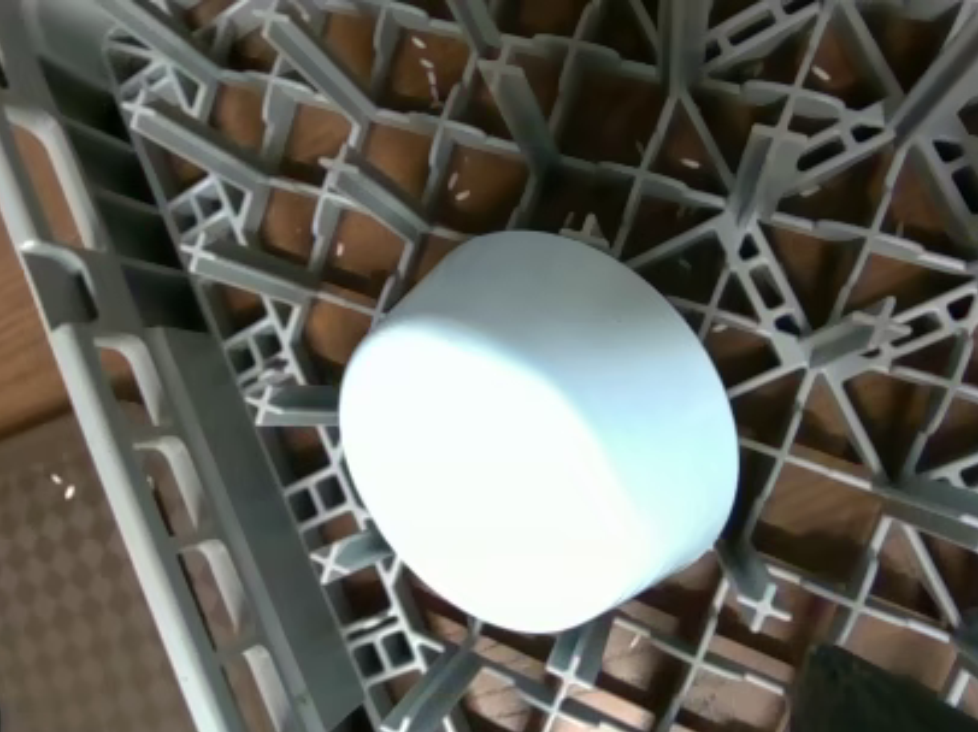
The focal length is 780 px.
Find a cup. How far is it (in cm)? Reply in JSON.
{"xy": [535, 432], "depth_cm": 18.7}
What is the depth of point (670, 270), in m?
0.275
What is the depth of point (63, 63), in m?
0.320
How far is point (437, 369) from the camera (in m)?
0.198
